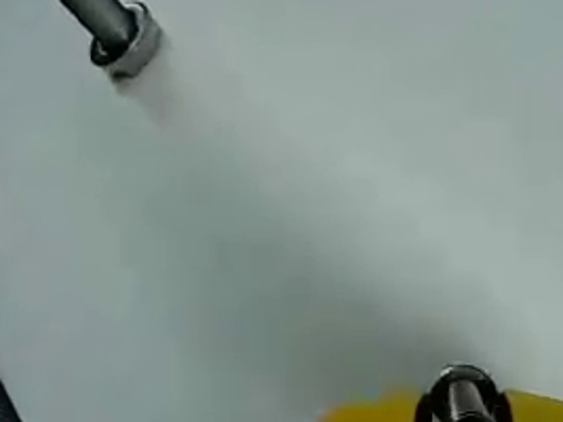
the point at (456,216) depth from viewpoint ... 14 cm.
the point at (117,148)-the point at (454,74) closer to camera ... The point at (454,74).
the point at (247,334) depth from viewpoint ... 15 cm.
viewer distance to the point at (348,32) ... 17 cm.
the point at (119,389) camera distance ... 17 cm.
